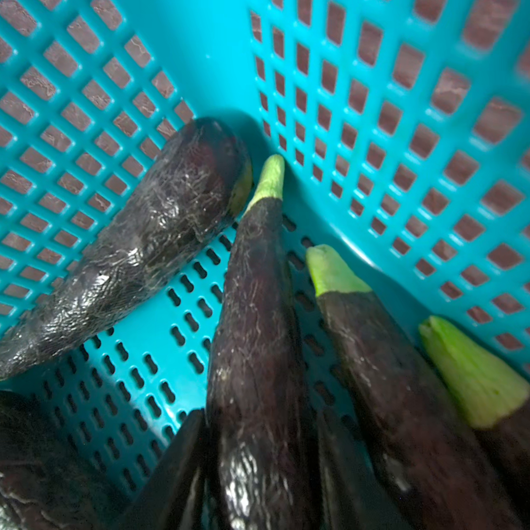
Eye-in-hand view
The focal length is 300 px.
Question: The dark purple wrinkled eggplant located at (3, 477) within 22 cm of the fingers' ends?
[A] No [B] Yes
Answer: [B] Yes

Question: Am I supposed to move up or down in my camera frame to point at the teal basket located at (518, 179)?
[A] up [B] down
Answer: [A] up

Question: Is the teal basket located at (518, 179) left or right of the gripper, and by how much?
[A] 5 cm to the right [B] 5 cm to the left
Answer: [A] 5 cm to the right

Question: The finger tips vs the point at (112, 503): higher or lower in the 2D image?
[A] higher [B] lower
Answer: [A] higher

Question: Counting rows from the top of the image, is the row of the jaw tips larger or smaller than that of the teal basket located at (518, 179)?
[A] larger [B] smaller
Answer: [A] larger

